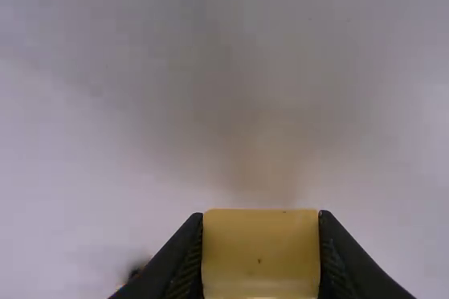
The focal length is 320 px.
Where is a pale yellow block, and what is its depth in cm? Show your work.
Pixel: (261, 252)
Opposite edges: (202, 256), (318, 256)
Apparent span = 318 - 202 = 116 px
Actual span ~ 3.0 cm
Depth = focal length * actual span / apparent span = 320 * 3.0 / 116 = 8.3 cm
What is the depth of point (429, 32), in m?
0.09
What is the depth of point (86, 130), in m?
0.11
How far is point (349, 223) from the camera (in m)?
0.14
